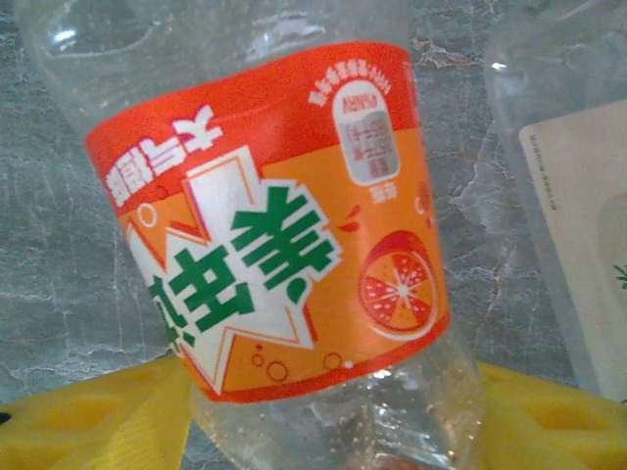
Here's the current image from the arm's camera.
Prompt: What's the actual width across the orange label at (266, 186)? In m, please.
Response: About 0.044 m.

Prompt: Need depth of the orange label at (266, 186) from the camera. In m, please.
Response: About 0.049 m.

